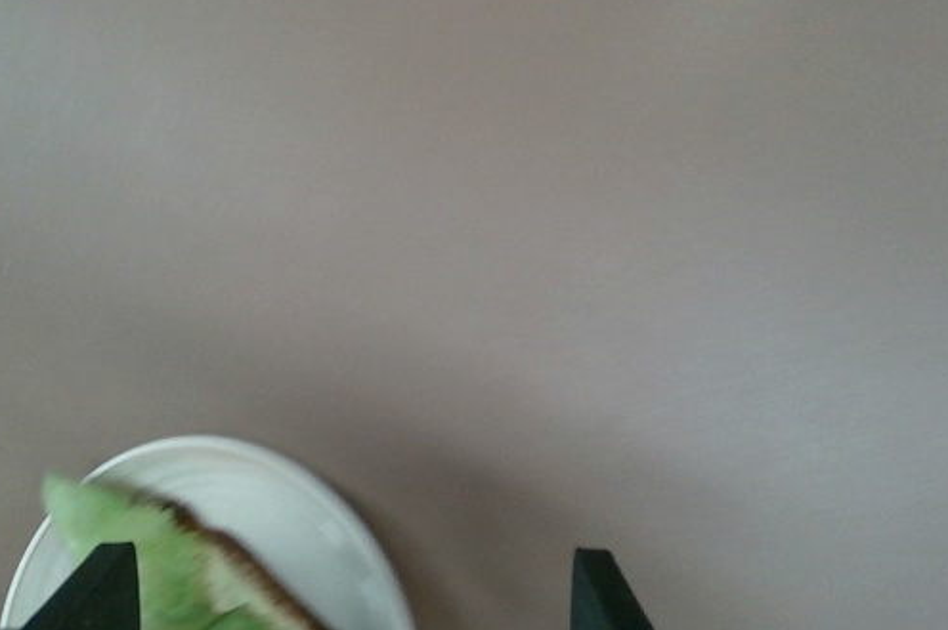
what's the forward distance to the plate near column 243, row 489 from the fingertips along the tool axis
Around 159 millimetres
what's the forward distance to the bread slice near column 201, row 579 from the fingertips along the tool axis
Around 148 millimetres
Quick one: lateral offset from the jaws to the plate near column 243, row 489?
62 millimetres to the left
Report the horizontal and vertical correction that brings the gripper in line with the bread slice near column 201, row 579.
79 millimetres to the left, 80 millimetres down
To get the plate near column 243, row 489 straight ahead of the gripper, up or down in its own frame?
Down
